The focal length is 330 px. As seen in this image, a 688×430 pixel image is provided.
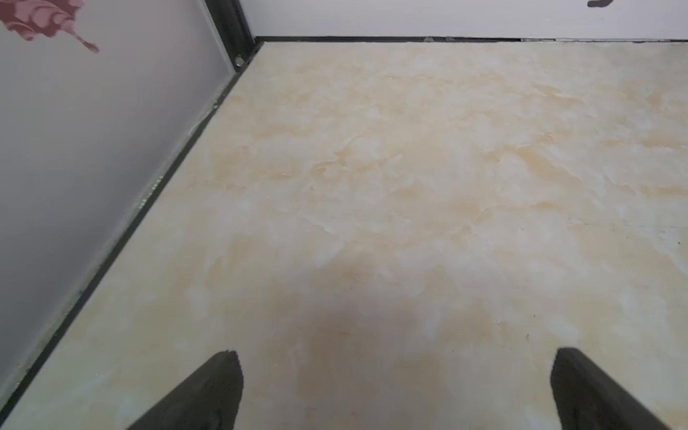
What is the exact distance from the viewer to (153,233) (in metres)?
0.280

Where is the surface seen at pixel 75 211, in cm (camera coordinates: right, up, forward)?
(-21.8, 0.5, 31.1)

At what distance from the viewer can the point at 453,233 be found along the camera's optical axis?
23.1 cm

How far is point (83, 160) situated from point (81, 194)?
0.027 m

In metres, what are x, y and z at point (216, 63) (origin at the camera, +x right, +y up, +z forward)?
(-0.164, 0.189, 0.449)

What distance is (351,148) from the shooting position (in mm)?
298

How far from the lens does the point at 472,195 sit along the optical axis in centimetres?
24.6

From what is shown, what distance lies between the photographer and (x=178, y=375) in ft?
0.706

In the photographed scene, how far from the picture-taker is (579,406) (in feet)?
0.252

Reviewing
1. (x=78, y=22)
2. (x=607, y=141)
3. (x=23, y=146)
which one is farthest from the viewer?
(x=78, y=22)

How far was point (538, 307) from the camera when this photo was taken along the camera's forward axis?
192 millimetres

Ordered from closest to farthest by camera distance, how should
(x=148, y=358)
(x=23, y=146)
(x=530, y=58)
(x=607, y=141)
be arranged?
(x=148, y=358) → (x=607, y=141) → (x=23, y=146) → (x=530, y=58)

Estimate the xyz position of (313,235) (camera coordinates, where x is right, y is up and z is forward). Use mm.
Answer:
(-20, -13, 252)

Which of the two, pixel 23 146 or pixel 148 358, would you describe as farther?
pixel 23 146

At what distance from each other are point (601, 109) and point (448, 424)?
0.947 ft

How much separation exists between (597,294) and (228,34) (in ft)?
1.624

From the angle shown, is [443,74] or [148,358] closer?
[148,358]

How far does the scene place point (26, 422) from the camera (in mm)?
219

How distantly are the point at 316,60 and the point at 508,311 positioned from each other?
33.2 cm

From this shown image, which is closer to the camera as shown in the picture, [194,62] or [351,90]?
[351,90]

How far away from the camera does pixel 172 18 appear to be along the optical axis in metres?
0.381

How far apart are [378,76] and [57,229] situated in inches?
12.20

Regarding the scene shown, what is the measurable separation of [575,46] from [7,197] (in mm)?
535
